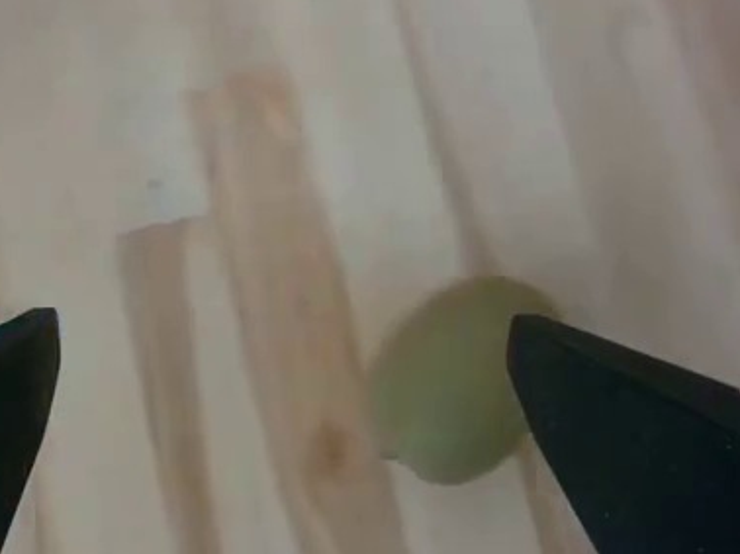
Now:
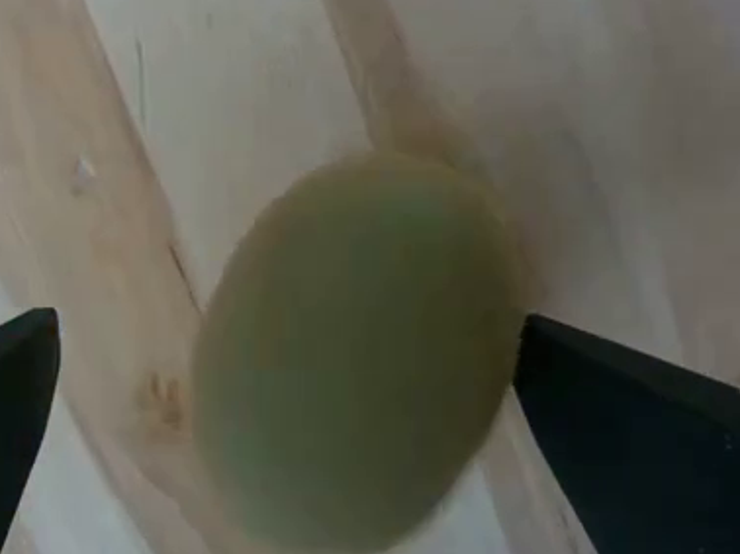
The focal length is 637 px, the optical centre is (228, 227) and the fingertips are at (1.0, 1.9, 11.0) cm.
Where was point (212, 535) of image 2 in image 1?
[347, 553]
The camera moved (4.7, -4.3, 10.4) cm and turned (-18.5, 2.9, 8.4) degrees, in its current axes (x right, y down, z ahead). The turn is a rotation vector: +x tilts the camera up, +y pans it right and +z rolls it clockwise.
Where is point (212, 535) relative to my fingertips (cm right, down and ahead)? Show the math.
Match in image 1: (347, 553)
Lens distortion: small
With the camera's turn undone = (347, 553) rotated by (18.5, -2.9, -8.4) degrees = (331, 307)
Disparity in y = 307 - 535 = -228 px
Pixels from centre = 307 - 227 = 80 px
Depth = (focal length * move down - pixels from centre * move ahead) / disparity = (637 * (-4.3) - 80 * 10.4) / (-228) = (-2739.1 - 832) / (-228) = -3571.1 / (-228) = 15.7 cm
Right of the camera = (x - centre x) * depth / focal length = (212 - 228) * 15.7 / 637 = -0.4 cm
Down from the camera = (y - centre y) * depth / focal length = (535 - 227) * 15.7 / 637 = 7.6 cm
From the fingertips = (right, down, depth) - fingertips = (-0.4, 7.6, 15.7) - (1.0, 1.9, 11.0) = (-1.4, 5.7, 4.7) cm
If I closed now, would that point be between the fingertips? no
